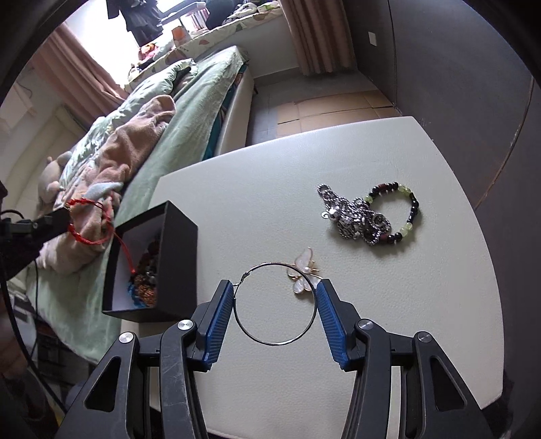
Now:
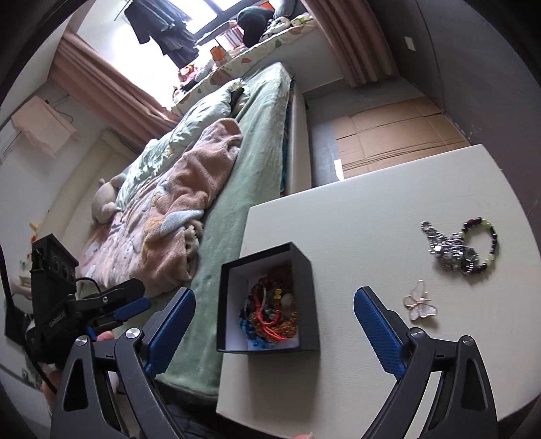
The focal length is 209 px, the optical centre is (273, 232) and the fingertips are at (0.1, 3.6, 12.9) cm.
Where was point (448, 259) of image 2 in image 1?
[346, 224]
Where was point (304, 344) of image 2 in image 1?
[162, 305]
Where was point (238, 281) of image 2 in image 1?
[131, 245]
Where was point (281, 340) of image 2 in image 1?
[152, 303]
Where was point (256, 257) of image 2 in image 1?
[141, 220]
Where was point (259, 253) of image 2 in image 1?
[143, 215]
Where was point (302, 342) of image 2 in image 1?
[159, 303]
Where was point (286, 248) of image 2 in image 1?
[163, 208]
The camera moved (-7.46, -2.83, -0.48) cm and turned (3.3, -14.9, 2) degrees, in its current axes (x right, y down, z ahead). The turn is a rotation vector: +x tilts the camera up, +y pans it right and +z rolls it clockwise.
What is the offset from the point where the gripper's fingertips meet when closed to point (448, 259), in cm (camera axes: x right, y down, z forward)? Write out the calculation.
Same point in image 1: (346, 224)
Lens distortion: too large to triangulate
Depth by eye ≈ 15.8 cm
Right of the camera ≈ 18.0 cm
Down from the camera ≈ 2.8 cm
Offset = (right, down, depth) - fingertips = (18.0, 2.8, 15.8) - (0.1, 3.6, 12.9) = (17.9, -0.8, 2.9) cm
Between the fingers? no
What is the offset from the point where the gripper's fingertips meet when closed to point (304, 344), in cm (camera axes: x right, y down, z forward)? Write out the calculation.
Same point in image 1: (162, 305)
Lens distortion: too large to triangulate
Depth by eye ≈ 16.6 cm
Right of the camera ≈ 2.7 cm
Down from the camera ≈ 10.0 cm
Offset = (right, down, depth) - fingertips = (2.7, 10.0, 16.6) - (0.1, 3.6, 12.9) = (2.6, 6.4, 3.7) cm
Between the fingers? no
